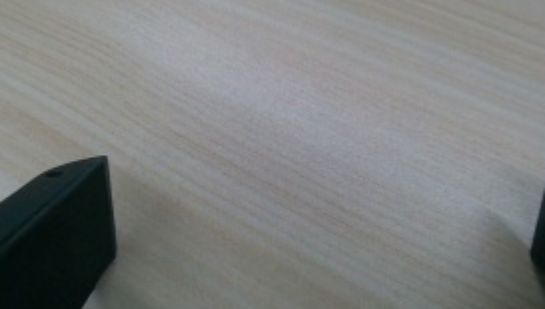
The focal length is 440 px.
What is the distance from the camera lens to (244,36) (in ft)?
0.401

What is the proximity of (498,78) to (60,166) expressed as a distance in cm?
10.8

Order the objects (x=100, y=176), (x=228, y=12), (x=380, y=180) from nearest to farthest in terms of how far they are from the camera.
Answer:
(x=100, y=176)
(x=380, y=180)
(x=228, y=12)

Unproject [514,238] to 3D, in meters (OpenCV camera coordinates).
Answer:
(0.054, 0.019, 0.097)

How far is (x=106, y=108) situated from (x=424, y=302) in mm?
89

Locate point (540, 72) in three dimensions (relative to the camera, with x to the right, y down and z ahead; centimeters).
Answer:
(7.3, -2.2, 11.6)

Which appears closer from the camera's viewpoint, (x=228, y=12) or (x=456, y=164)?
(x=456, y=164)

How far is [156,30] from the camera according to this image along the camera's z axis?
0.405 feet

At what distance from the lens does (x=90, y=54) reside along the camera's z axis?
120 millimetres

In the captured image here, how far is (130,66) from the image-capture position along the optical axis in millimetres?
118

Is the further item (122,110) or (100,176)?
(122,110)

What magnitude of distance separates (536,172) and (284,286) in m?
0.066

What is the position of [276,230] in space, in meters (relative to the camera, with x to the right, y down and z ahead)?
(0.001, 0.017, 0.099)

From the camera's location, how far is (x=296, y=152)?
0.107 metres

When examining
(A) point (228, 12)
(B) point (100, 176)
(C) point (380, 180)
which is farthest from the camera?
(A) point (228, 12)

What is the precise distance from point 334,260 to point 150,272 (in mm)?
40

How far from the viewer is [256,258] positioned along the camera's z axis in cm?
9.6

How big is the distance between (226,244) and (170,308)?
17 mm

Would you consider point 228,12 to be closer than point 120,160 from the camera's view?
No

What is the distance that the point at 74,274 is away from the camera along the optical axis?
68 mm

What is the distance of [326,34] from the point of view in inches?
4.81

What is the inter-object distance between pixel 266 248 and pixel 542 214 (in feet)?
0.181

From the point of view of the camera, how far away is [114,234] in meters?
0.094
